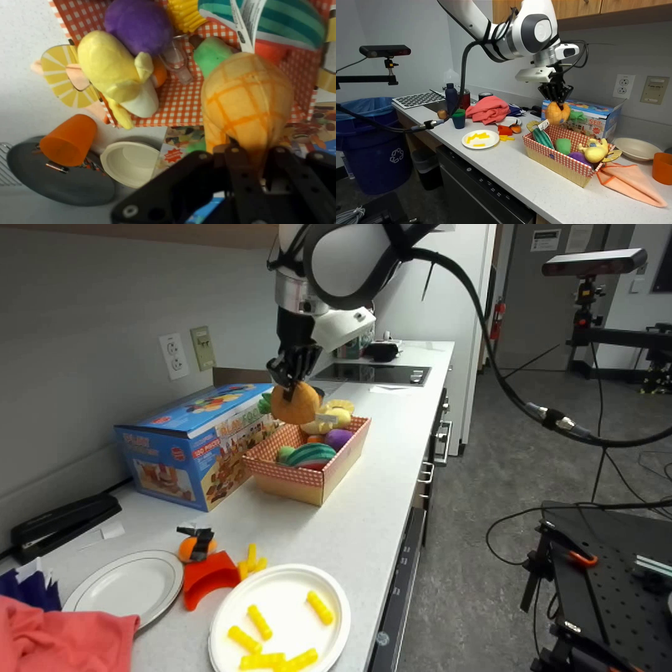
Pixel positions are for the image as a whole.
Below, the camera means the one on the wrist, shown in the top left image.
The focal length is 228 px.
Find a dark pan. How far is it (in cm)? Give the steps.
Position in the image: (56, 183)
Opposite edges: (12, 146), (103, 205)
Span in pixels = √((103 - 12)² + (205 - 146)²) = 108 px
True span ≈ 25.4 cm
Depth = focal length · true span / span in pixels = 228 · 25.4 / 108 = 53.6 cm
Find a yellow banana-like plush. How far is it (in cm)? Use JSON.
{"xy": [106, 62], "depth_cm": 23.6}
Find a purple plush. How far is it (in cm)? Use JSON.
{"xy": [138, 25], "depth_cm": 24.2}
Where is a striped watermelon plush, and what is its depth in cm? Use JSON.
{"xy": [289, 25], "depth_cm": 19.0}
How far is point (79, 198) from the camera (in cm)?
61.4
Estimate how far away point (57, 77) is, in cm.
25.3
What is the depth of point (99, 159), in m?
0.52
